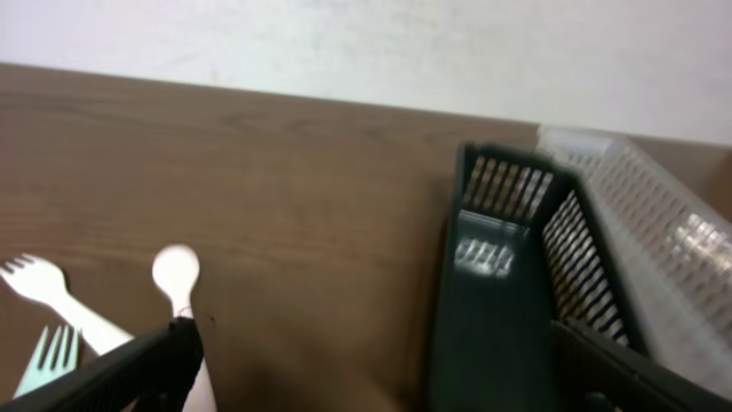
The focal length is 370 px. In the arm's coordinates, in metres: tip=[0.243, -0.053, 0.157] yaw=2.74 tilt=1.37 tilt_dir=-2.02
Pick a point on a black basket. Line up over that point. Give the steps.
Black basket: pixel (530, 274)
Where the gripper would land: below the image
Error right in the image ≈ 0.202 m
Error up in the image ≈ 0.200 m
Image right, in the arm's axes = (cos(yaw), sin(yaw)) = (cos(2.74), sin(2.74)) = (-0.920, 0.391)
Image up, in the arm's axes = (-sin(yaw), cos(yaw)) = (-0.391, -0.920)
Move = error right * image right + error up * image up = 0.202 * (-0.920, 0.391) + 0.200 * (-0.391, -0.920) = (-0.264, -0.105) m
New position = tip + move = (0.243, -0.053) + (-0.264, -0.105) = (-0.021, -0.158) m
Distance to move = sqrt((-0.264)^2 + (-0.105)^2) = 0.284 m
Lined up to begin with (within 0.02 m)? 0.284 >= 0.02, so no
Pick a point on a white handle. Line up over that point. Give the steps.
White handle: pixel (103, 335)
Where the gripper would land: below the image
Error right in the image ≈ -0.144 m
Error up in the image ≈ 0.086 m
Image right, in the arm's axes = (cos(yaw), sin(yaw)) = (cos(2.74), sin(2.74)) = (-0.920, 0.391)
Image up, in the arm's axes = (-sin(yaw), cos(yaw)) = (-0.391, -0.920)
Move = error right * image right + error up * image up = -0.144 * (-0.920, 0.391) + 0.086 * (-0.391, -0.920) = (0.099, -0.135) m
New position = tip + move = (0.243, -0.053) + (0.099, -0.135) = (0.342, -0.188) m
Distance to move = sqrt(0.099^2 + (-0.135)^2) = 0.167 m
Lined up to begin with (within 0.02 m)? 0.167 >= 0.02, so no
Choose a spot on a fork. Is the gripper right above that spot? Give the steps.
Fork: pixel (31, 275)
Where the gripper would land: below the image
Error right in the image ≈ -0.211 m
Error up in the image ≈ 0.122 m
Image right, in the arm's axes = (cos(yaw), sin(yaw)) = (cos(2.74), sin(2.74)) = (-0.920, 0.391)
Image up, in the arm's axes = (-sin(yaw), cos(yaw)) = (-0.391, -0.920)
Move = error right * image right + error up * image up = -0.211 * (-0.920, 0.391) + 0.122 * (-0.391, -0.920) = (0.146, -0.195) m
New position = tip + move = (0.243, -0.053) + (0.146, -0.195) = (0.389, -0.248) m
Distance to move = sqrt(0.146^2 + (-0.195)^2) = 0.244 m
Lined up (within 0.02 m)? 0.244 >= 0.02, so no
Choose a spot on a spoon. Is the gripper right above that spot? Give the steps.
Spoon: pixel (176, 267)
Where the gripper would land: below the image
Error right in the image ≈ -0.121 m
Error up in the image ≈ 0.150 m
Image right, in the arm's axes = (cos(yaw), sin(yaw)) = (cos(2.74), sin(2.74)) = (-0.920, 0.391)
Image up, in the arm's axes = (-sin(yaw), cos(yaw)) = (-0.391, -0.920)
Move = error right * image right + error up * image up = -0.121 * (-0.920, 0.391) + 0.150 * (-0.391, -0.920) = (0.053, -0.185) m
New position = tip + move = (0.243, -0.053) + (0.053, -0.185) = (0.296, -0.238) m
Distance to move = sqrt(0.053^2 + (-0.185)^2) = 0.192 m
Lined up (within 0.02 m)? 0.192 >= 0.02, so no
